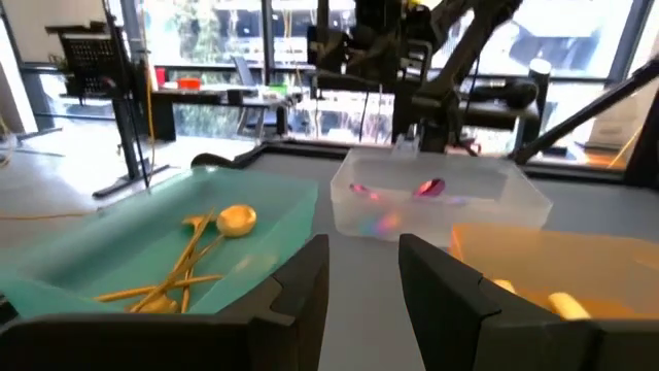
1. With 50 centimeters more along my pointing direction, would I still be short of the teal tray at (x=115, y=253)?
no
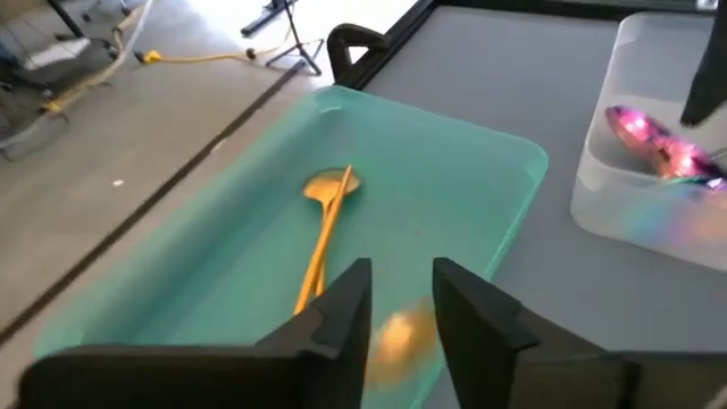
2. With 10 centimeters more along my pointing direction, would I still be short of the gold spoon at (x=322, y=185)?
yes
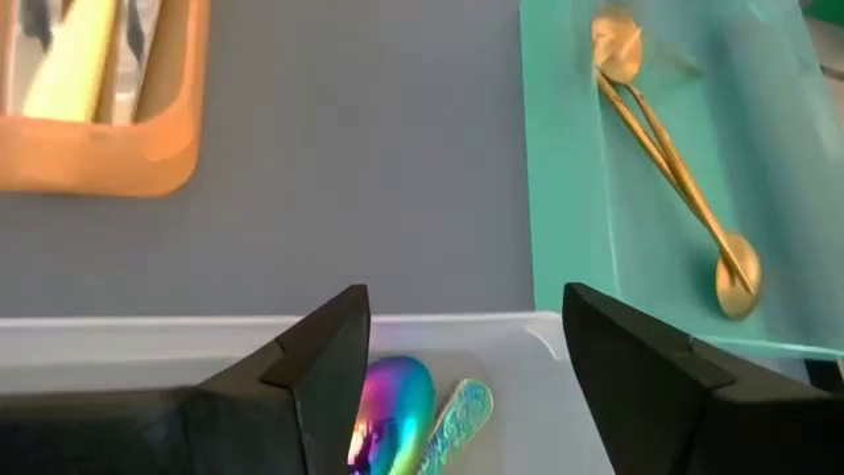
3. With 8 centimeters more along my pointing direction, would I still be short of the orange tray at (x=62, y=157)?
no
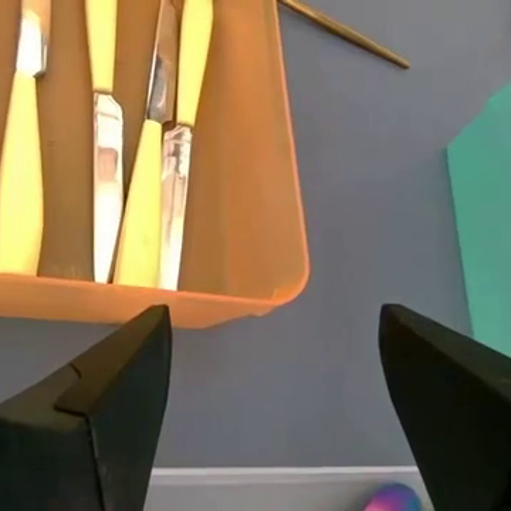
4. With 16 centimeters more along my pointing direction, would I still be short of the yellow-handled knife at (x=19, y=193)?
no
